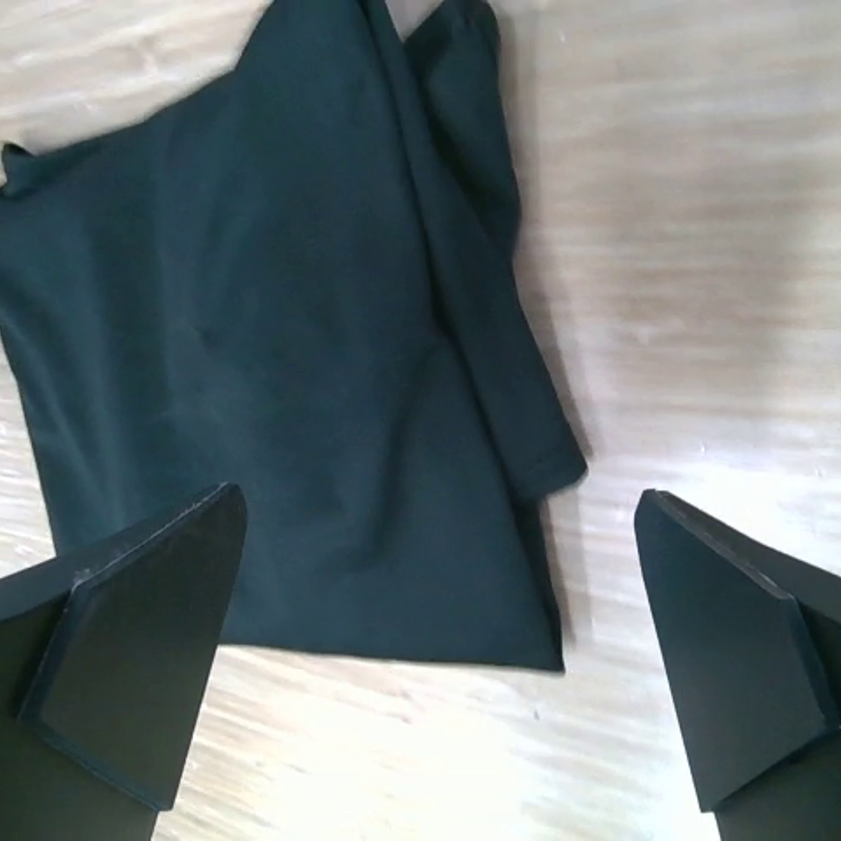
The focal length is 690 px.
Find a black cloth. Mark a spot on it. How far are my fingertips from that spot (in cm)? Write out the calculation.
Where the fingertips would meet: at (434, 502), depth: about 14.9 cm
Black cloth: at (247, 288), depth: about 23.7 cm
Forward = object depth - fingertip depth = 23.7 - 14.9 = 8.8 cm
Right of the fingertips: about -6.6 cm
Down from the fingertips: about -6.3 cm
Straight-line distance = sqrt(forward^2 + right^2 + down^2) = sqrt(8.8^2 + (-6.6)^2 + (-6.3)^2) = 12.7 cm
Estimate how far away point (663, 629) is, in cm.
13.0
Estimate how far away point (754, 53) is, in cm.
16.8
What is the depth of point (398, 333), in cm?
21.5
